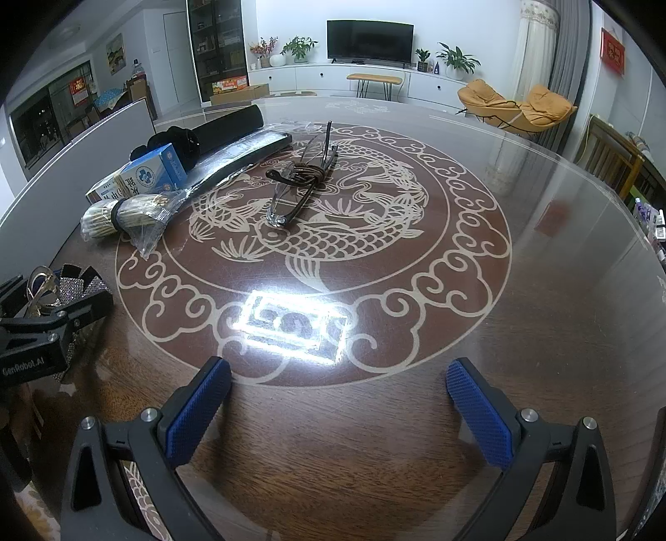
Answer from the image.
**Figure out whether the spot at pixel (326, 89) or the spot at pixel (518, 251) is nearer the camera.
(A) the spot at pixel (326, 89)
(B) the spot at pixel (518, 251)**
(B) the spot at pixel (518, 251)

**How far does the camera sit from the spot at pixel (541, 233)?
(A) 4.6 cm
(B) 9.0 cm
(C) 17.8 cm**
(C) 17.8 cm

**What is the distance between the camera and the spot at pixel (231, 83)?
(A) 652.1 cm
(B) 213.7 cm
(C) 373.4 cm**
(B) 213.7 cm

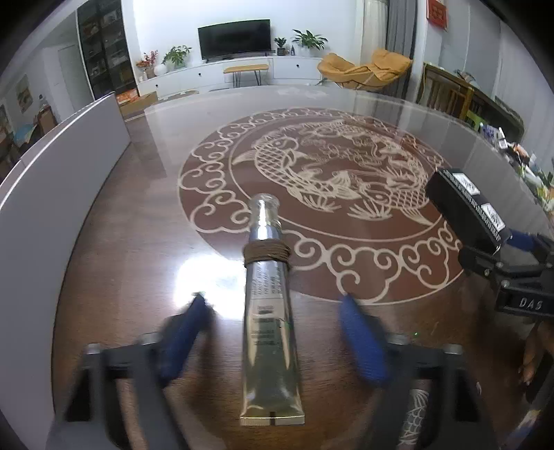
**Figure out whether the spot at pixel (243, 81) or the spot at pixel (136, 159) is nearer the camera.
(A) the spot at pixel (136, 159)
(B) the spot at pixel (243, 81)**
(A) the spot at pixel (136, 159)

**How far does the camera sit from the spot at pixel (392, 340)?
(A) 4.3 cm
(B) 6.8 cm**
(B) 6.8 cm

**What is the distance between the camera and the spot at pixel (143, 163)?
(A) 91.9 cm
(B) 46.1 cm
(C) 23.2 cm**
(C) 23.2 cm

